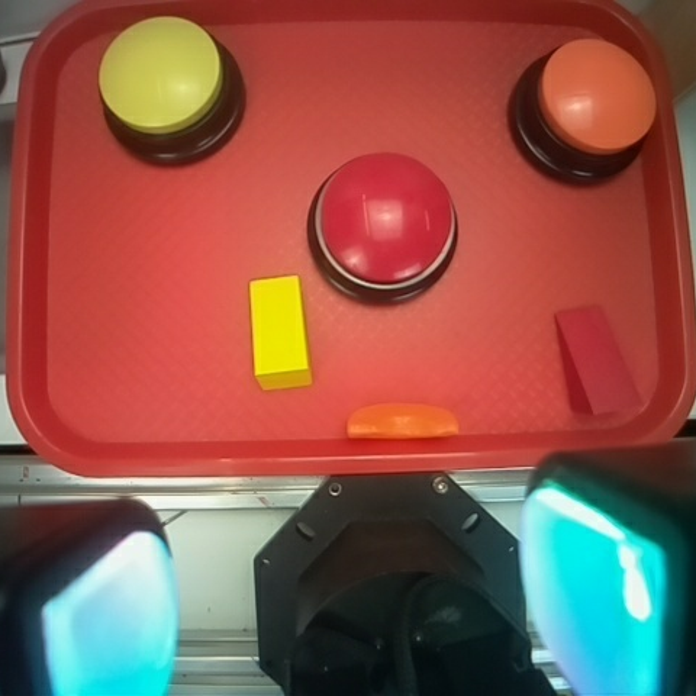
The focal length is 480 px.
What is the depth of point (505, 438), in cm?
28.2
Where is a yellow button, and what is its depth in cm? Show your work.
Location: (163, 76)
Opposite edges: (101, 95), (219, 56)
Size in pixels = sqrt((219 - 101)^2 + (95 - 56)^2) = 124 px
Real size: about 7.4 cm
Distance = focal length * real size / size in pixels = 480 * 7.4 / 124 = 28.6 cm
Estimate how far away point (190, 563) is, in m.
0.281
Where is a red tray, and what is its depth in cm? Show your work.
Location: (137, 257)
Opposite edges: (12, 237), (686, 237)
Size in pixels = 686 - 12 = 674 px
Real size: about 41.3 cm
Distance = focal length * real size / size in pixels = 480 * 41.3 / 674 = 29.4 cm
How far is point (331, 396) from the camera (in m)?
0.287
